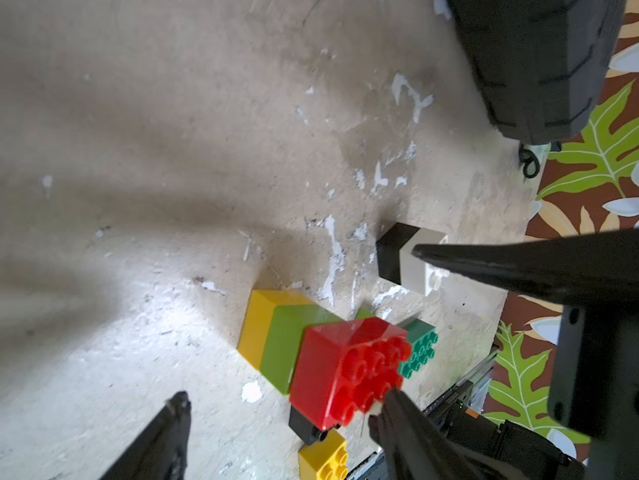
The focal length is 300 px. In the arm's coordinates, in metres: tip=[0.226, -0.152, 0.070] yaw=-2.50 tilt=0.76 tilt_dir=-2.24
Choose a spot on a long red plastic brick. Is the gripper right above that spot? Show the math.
Long red plastic brick: pixel (352, 354)
Where the gripper would land: (202, 325)
Error right in the image ≈ 0.032 m
Error up in the image ≈ 0.002 m
Image right, in the arm's axes = (cos(yaw), sin(yaw)) = (cos(-2.50), sin(-2.50)) = (-0.801, -0.598)
Image up, in the arm's axes = (-sin(yaw), cos(yaw)) = (0.598, -0.801)
Move = error right · image right + error up · image up = 0.032 · (-0.801, -0.598) + 0.002 · (0.598, -0.801) = (-0.024, -0.021) m
Goal = tip + move = (0.226, -0.152) + (-0.024, -0.021) = (0.202, -0.173) m
Distance to move = √((-0.024)² + (-0.021)²) = 0.032 m
Lined up (within 0.02 m)? 0.032 ≥ 0.02, so no
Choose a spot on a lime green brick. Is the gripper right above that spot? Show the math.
Lime green brick: pixel (298, 316)
Where the gripper would land: (202, 325)
Error right in the image ≈ 0.030 m
Error up in the image ≈ 0.006 m
Image right, in the arm's axes = (cos(yaw), sin(yaw)) = (cos(-2.50), sin(-2.50)) = (-0.801, -0.598)
Image up, in the arm's axes = (-sin(yaw), cos(yaw)) = (0.598, -0.801)
Move = error right · image right + error up · image up = 0.030 · (-0.801, -0.598) + 0.006 · (0.598, -0.801) = (-0.020, -0.023) m
Goal = tip + move = (0.226, -0.152) + (-0.020, -0.023) = (0.206, -0.175) m
Distance to move = √((-0.020)² + (-0.023)²) = 0.030 m
Lined up (within 0.02 m)? 0.030 ≥ 0.02, so no
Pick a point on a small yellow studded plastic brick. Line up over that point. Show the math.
Small yellow studded plastic brick: pixel (325, 455)
Where the gripper would land: (202, 325)
Error right in the image ≈ 0.075 m
Error up in the image ≈ -0.125 m
Image right, in the arm's axes = (cos(yaw), sin(yaw)) = (cos(-2.50), sin(-2.50)) = (-0.801, -0.598)
Image up, in the arm's axes = (-sin(yaw), cos(yaw)) = (0.598, -0.801)
Move = error right · image right + error up · image up = 0.075 · (-0.801, -0.598) + (-0.125) · (0.598, -0.801) = (-0.135, 0.055) m
Goal = tip + move = (0.226, -0.152) + (-0.135, 0.055) = (0.091, -0.097) m
Distance to move = √((-0.135)² + 0.055²) = 0.146 m
Lined up to begin with (within 0.02 m)? 0.146 ≥ 0.02, so no
